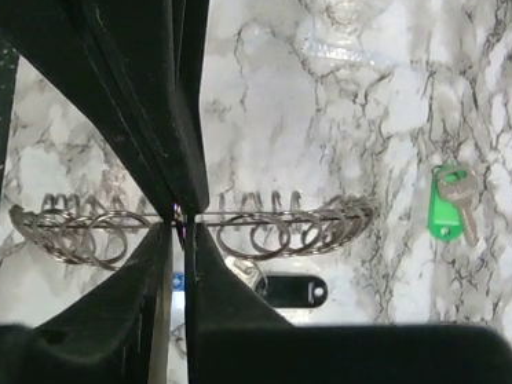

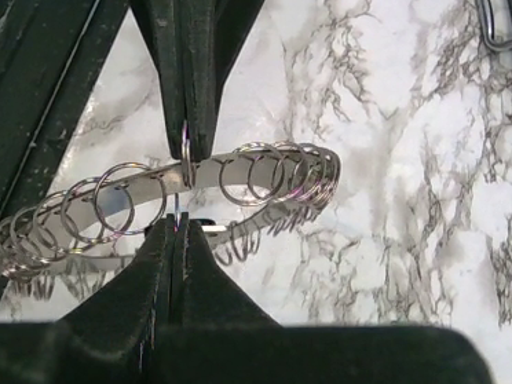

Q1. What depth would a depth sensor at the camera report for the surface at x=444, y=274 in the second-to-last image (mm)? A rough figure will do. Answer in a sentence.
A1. It's roughly 370 millimeters from the lens.

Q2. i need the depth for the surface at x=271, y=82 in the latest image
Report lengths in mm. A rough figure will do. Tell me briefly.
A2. About 478 millimeters.

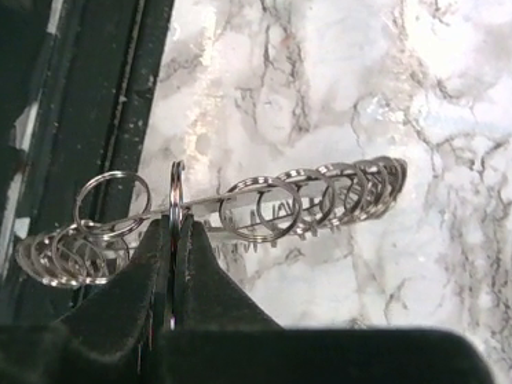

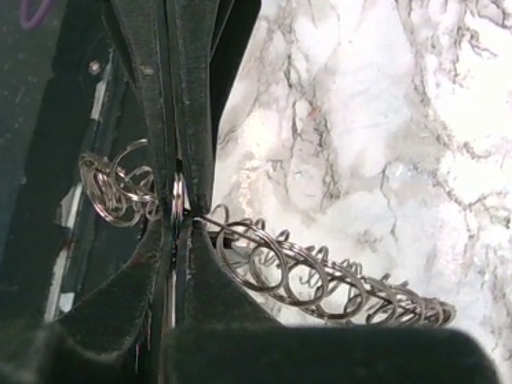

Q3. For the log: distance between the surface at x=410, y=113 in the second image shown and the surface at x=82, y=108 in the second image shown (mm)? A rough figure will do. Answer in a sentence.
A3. It comes to 290 millimeters.

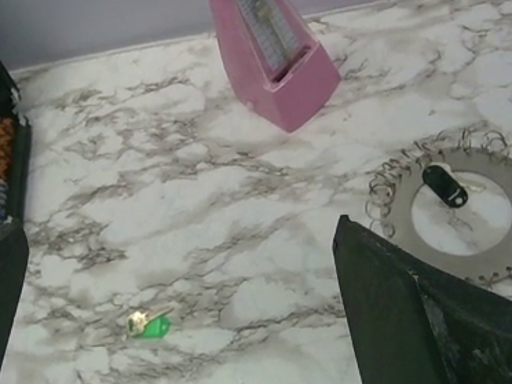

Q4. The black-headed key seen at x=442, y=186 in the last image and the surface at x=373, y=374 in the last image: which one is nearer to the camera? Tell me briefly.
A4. the surface at x=373, y=374 in the last image

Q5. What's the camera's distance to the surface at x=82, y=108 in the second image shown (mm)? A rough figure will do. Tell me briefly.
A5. Around 432 millimeters.

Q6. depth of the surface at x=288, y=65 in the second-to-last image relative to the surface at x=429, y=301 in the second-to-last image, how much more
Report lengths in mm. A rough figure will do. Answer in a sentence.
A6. The surface at x=288, y=65 in the second-to-last image is farther by 70 millimeters.

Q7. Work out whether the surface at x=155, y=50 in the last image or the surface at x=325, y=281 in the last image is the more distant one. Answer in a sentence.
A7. The more distant is the surface at x=155, y=50 in the last image.

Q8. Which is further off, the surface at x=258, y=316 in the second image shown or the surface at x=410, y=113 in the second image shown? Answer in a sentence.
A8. The farther one is the surface at x=410, y=113 in the second image shown.

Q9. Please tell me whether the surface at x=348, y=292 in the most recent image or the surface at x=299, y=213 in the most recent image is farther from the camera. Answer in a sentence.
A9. The surface at x=299, y=213 in the most recent image is deeper.

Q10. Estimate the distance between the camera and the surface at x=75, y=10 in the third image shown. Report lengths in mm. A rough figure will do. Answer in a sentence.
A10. That's 413 millimeters.

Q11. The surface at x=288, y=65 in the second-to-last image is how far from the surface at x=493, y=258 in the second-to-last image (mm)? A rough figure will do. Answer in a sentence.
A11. I get 204 millimeters.

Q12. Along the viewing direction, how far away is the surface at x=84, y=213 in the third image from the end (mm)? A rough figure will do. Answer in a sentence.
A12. The camera is 399 millimeters from the surface at x=84, y=213 in the third image from the end.

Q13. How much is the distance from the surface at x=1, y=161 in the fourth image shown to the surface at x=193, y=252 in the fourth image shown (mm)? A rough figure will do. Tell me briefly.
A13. approx 413 millimeters

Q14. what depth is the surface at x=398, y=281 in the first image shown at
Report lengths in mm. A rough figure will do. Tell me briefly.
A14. 371 millimeters from the camera.

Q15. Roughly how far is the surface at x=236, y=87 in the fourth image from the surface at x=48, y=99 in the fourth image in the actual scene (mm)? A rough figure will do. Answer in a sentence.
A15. The distance is about 176 millimeters.

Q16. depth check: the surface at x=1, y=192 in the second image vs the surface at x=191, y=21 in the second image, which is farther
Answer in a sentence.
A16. It would be the surface at x=1, y=192 in the second image.

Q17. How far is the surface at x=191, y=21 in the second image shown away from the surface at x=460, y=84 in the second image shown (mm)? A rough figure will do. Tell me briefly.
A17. 436 millimeters or so.

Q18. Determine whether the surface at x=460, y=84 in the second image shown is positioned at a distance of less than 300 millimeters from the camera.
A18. nope

